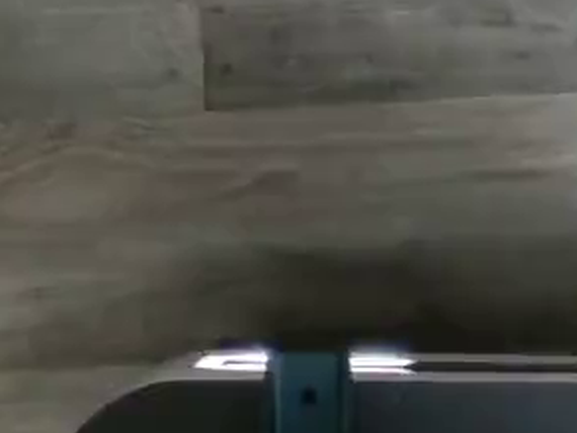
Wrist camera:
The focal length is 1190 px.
Is pixel (366, 188) farther from the camera than pixel (214, 412), or is it the other way around? Reply in plain English. In terms of distance to the camera, between pixel (366, 188) and pixel (214, 412) the larger belongs to pixel (366, 188).
Is pixel (121, 248) farther from the camera than pixel (151, 404), or is it the other way around? Reply in plain English. In terms of distance to the camera, between pixel (121, 248) and pixel (151, 404) the larger belongs to pixel (121, 248).
What's the distance from my viewpoint to pixel (562, 139)? (in centimeters) Reply in plain English. Looking through the camera, pixel (562, 139) is about 91.1 centimeters away.
What's the camera depth reading for pixel (80, 343)? (in centimeters) Reply in plain English. In camera coordinates, pixel (80, 343) has a depth of 97.2 centimeters.
So how far away from us is pixel (386, 113) in this picture? (in centimeters) Reply in plain English. Measured from the camera, pixel (386, 113) is 92.9 centimeters away.
